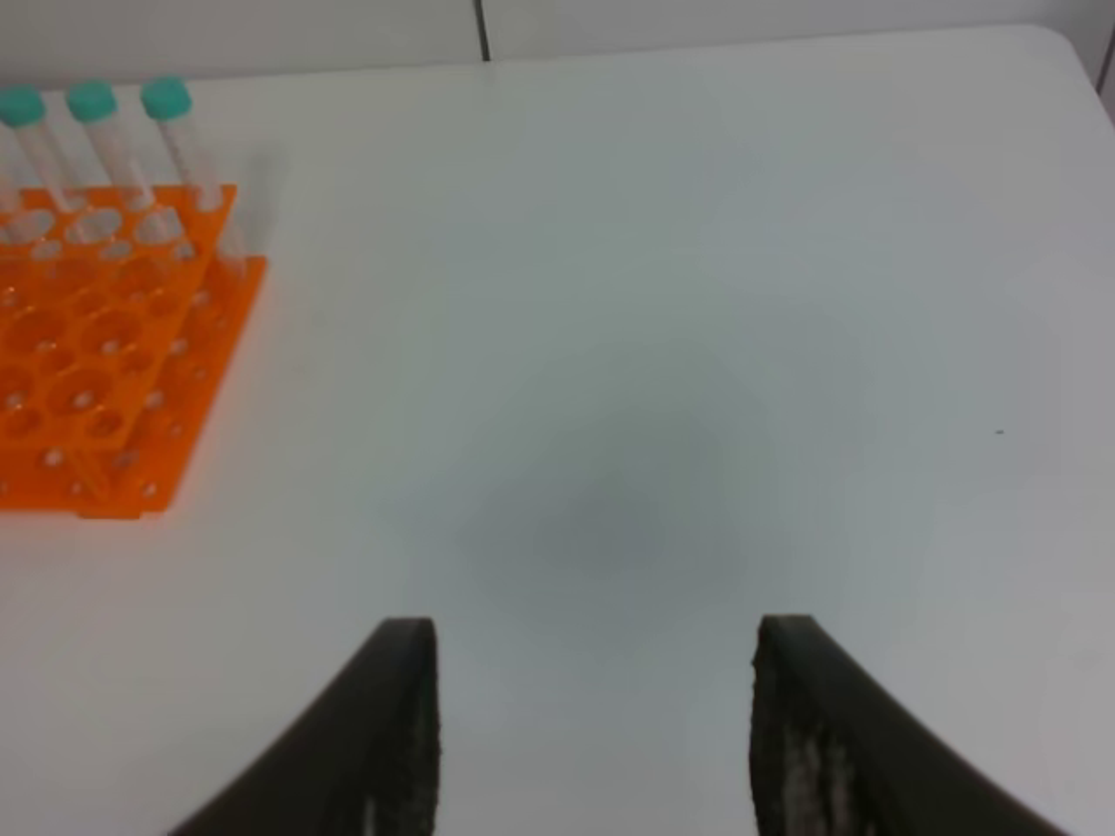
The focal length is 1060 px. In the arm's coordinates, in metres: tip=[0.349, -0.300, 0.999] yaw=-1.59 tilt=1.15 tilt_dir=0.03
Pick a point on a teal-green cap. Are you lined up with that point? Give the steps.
Teal-green cap: at (164, 96)
Going straight down, the gripper lands: below the picture
Error right in the picture ≈ -0.179 m
Error up in the picture ≈ 0.367 m
Picture right, in the arm's axes = (cos(yaw), sin(yaw)) = (cos(-1.59), sin(-1.59)) = (-0.019, -1.000)
Picture up, in the arm's axes = (-sin(yaw), cos(yaw)) = (1.000, -0.019)
Move = error right × picture right + error up × picture up = -0.179 × (-0.019, -1.000) + 0.367 × (1.000, -0.019) = (0.370, 0.172) m
New position = tip + move = (0.349, -0.300) + (0.370, 0.172) = (0.719, -0.128) m
Distance to move = √(0.370² + 0.172²) = 0.408 m
Lined up (within 0.02 m)? 0.408 ≥ 0.02, so no
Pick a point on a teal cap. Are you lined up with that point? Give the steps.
Teal cap: at (91, 100)
Going straight down, the gripper lands: below the picture
Error right in the picture ≈ -0.213 m
Error up in the picture ≈ 0.370 m
Picture right, in the arm's axes = (cos(yaw), sin(yaw)) = (cos(-1.59), sin(-1.59)) = (-0.019, -1.000)
Picture up, in the arm's axes = (-sin(yaw), cos(yaw)) = (1.000, -0.019)
Move = error right × picture right + error up × picture up = -0.213 × (-0.019, -1.000) + 0.370 × (1.000, -0.019) = (0.374, 0.206) m
New position = tip + move = (0.349, -0.300) + (0.374, 0.206) = (0.723, -0.094) m
Distance to move = √(0.374² + 0.206²) = 0.427 m
Lined up (within 0.02 m)? 0.427 ≥ 0.02, so no
